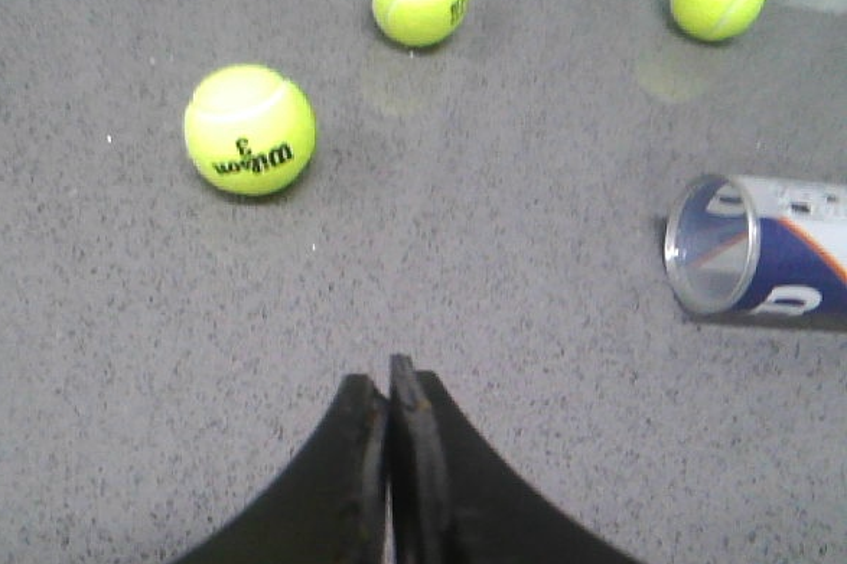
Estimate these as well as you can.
**In the direction the gripper is pointing, how far off is the ball @ (248, 117)? Answer in cm.**
24.6 centimeters along the approach axis.

**What lateral offset separates the ball @ (248, 117) from the gripper's fingertips? Answer in cm.**
It's 6.2 centimeters left.

**In the approach direction, what's the distance between the fingertips and the can? Answer in cm.**
22.4 centimeters.

